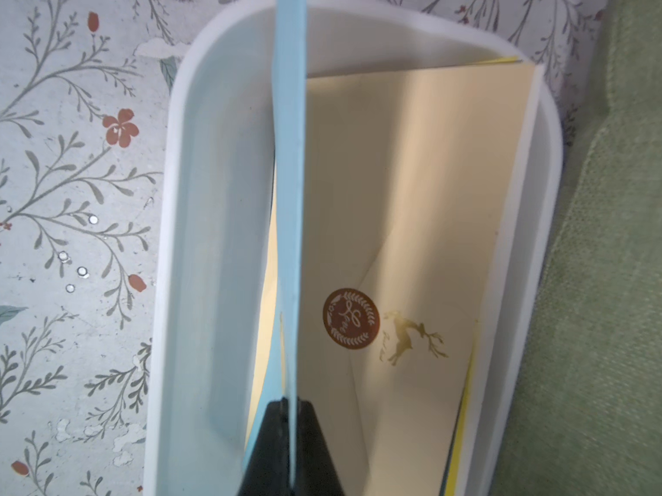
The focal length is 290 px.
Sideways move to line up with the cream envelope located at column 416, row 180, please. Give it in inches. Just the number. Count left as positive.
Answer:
-2.2
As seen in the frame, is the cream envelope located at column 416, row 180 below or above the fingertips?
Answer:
above
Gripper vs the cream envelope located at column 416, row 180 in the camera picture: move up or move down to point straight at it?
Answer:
up
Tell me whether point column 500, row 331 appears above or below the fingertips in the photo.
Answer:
above
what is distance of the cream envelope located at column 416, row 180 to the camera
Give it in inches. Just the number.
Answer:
5.1
